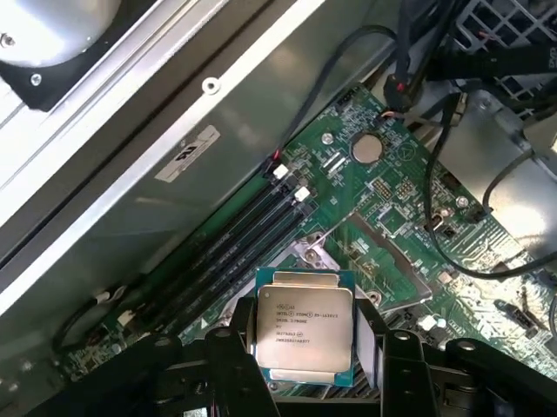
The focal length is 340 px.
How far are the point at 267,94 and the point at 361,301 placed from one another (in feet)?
0.312

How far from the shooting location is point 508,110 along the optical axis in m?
0.239

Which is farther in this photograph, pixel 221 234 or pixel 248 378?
pixel 221 234

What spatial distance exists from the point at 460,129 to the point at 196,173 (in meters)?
0.195

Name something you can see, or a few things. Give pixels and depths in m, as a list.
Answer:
- cpu (303,326): 0.135 m
- motherboard (383,218): 0.237 m

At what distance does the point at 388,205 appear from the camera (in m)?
0.236

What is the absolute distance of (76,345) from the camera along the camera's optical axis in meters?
0.248

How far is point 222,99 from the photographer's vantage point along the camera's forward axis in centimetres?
9.5

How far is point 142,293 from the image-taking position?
0.252m

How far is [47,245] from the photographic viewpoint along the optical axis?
0.097m

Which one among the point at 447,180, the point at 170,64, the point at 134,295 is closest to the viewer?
the point at 170,64

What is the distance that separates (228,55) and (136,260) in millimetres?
163

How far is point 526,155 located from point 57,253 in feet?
0.654

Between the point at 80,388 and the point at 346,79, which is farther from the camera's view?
the point at 346,79

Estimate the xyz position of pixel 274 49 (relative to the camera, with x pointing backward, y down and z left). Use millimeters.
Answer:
(-93, -45, 1)

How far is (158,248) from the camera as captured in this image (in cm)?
23.4

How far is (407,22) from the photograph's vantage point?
14.9 cm

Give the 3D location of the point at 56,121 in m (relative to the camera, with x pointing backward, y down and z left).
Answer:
(-0.286, -0.077, 0.187)
